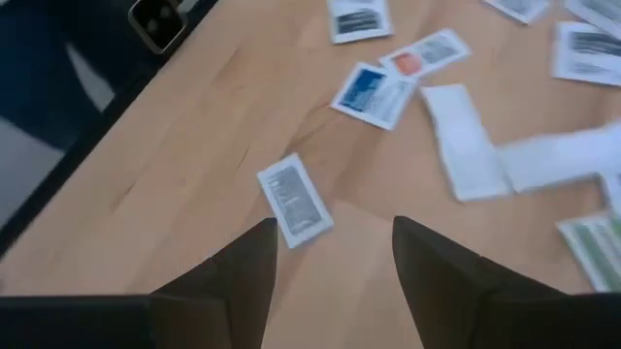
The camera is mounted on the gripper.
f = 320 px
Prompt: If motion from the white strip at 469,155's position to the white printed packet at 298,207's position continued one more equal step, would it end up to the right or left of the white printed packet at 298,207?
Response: left

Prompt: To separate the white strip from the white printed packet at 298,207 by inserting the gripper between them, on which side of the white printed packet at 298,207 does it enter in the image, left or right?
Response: right

